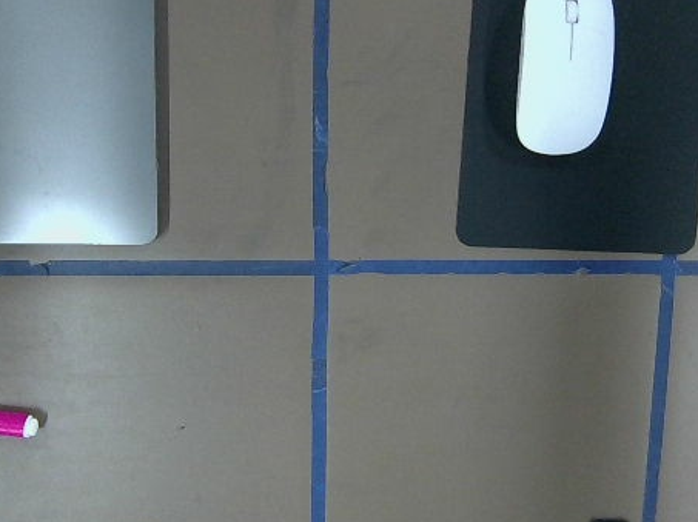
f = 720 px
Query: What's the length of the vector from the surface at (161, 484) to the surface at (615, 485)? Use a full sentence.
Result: The surface at (161, 484) and the surface at (615, 485) are 0.321 metres apart.
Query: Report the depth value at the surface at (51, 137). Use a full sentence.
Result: The range from the camera to the surface at (51, 137) is 0.447 metres.
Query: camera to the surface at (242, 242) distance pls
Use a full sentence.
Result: The range from the camera to the surface at (242, 242) is 0.473 metres.
